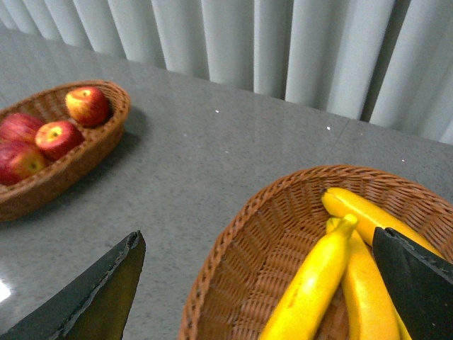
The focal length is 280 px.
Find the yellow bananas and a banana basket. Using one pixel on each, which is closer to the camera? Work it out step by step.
Yellow bananas: pixel (314, 283), depth ≈ 24.7 cm
Banana basket: pixel (233, 262), depth ≈ 29.3 cm
Depths: 24.7 < 29.3
Closer to the camera: yellow bananas
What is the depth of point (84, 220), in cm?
40.1
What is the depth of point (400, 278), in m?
0.086
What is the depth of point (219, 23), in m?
0.567
